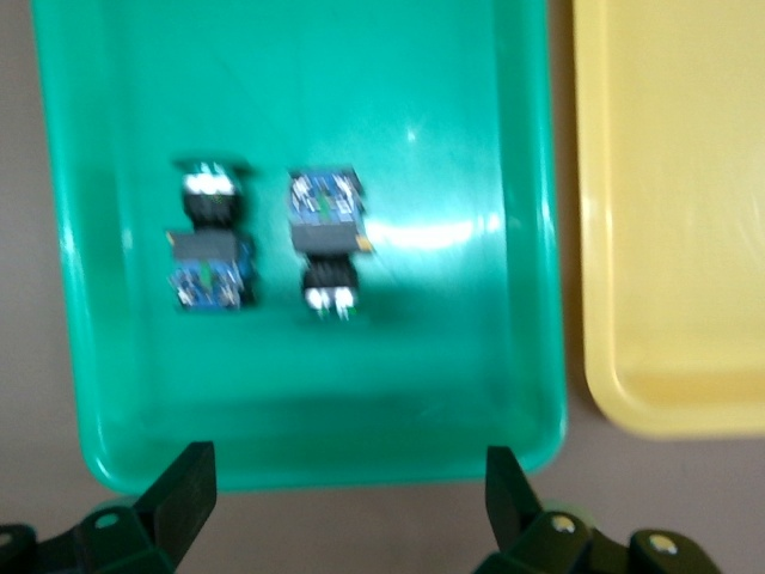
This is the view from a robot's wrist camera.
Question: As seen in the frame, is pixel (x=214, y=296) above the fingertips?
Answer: Yes.

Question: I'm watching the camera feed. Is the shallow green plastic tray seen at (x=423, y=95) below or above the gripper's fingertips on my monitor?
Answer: In the picture, the shallow green plastic tray seen at (x=423, y=95) is above the gripper's fingertips.

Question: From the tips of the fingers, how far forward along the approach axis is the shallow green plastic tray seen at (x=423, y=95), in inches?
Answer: About 4.0 inches.

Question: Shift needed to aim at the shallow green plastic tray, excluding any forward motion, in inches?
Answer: 1.3 inches right and 6.0 inches up, then it's aligned.

